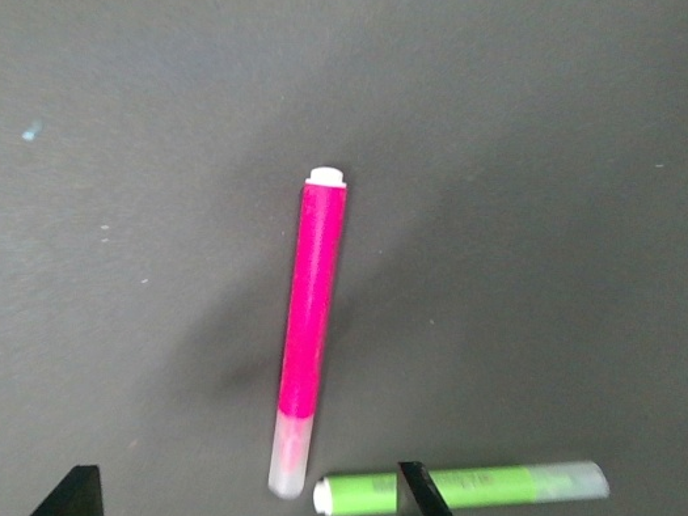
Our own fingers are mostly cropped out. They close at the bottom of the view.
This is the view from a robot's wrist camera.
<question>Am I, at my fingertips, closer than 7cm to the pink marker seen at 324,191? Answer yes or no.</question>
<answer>No</answer>
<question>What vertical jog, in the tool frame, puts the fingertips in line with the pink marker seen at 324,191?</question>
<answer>Up 10.2cm</answer>
